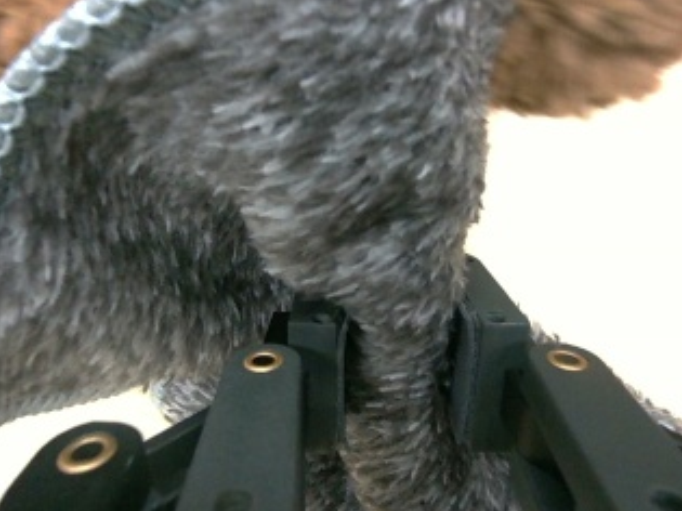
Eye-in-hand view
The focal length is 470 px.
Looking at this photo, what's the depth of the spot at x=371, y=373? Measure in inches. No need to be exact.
About 3 in

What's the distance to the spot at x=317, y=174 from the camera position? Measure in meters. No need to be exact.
About 0.07 m

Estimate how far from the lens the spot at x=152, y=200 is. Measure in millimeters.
About 87 mm

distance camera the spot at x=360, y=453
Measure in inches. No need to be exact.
About 3 in

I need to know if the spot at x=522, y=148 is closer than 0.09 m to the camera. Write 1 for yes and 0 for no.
0

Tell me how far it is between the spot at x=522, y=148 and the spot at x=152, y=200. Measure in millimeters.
About 157 mm

